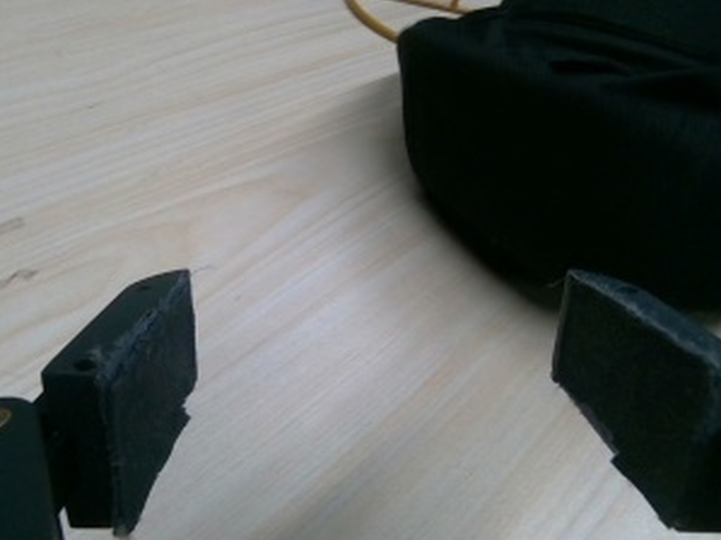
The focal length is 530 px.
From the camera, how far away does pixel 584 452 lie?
18.0 cm

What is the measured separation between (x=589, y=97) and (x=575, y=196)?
1.31 inches

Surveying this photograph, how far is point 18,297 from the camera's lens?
174 mm

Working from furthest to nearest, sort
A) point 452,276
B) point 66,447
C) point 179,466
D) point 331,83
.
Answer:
point 331,83 → point 452,276 → point 179,466 → point 66,447

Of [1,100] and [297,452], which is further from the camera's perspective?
[1,100]

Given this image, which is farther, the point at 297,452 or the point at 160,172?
the point at 160,172

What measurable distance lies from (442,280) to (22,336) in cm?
15.5

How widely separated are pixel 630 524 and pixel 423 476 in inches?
2.62

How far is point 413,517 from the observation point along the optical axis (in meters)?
0.155

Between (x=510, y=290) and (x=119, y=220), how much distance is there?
0.162 meters

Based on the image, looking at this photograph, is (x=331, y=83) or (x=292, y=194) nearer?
(x=292, y=194)

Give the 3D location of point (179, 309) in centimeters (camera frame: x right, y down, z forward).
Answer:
(-3.1, 0.7, 8.9)

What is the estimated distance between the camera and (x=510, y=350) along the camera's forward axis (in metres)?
0.202

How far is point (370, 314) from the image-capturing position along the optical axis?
199 mm

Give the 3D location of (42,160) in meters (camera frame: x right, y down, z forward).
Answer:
(-0.138, -0.047, 0.218)

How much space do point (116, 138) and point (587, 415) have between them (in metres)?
0.226

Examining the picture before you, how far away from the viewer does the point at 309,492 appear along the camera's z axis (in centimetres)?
15.3

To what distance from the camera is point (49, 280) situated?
181 mm

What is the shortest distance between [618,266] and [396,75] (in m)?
0.188

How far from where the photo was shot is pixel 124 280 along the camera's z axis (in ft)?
0.615

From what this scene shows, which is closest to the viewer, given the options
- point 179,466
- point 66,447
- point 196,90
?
point 66,447

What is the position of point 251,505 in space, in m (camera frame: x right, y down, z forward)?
(-0.031, 0.067, 0.148)

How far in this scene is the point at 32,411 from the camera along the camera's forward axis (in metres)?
0.063
